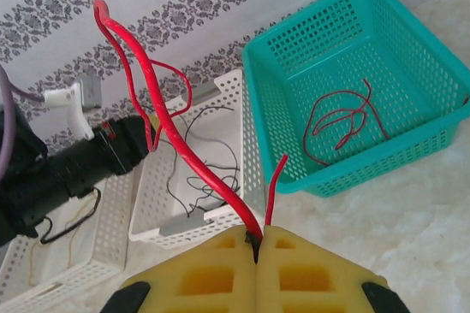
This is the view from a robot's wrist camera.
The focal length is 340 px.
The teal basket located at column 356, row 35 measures 26.1cm across.
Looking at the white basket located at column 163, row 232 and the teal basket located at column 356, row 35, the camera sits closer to the white basket.
